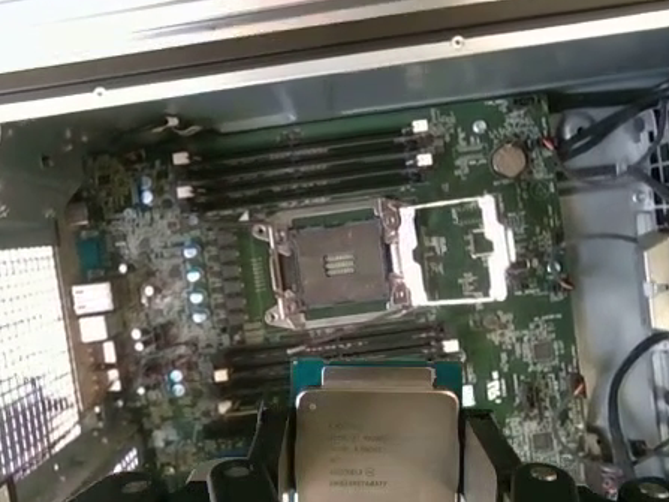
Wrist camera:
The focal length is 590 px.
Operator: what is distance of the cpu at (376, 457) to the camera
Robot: 15.7 cm
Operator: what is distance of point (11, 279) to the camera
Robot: 29.5 cm
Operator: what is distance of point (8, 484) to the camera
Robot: 25.4 cm
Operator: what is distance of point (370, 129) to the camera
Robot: 37.3 cm
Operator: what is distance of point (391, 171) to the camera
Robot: 37.3 cm
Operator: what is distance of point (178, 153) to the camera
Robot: 35.9 cm
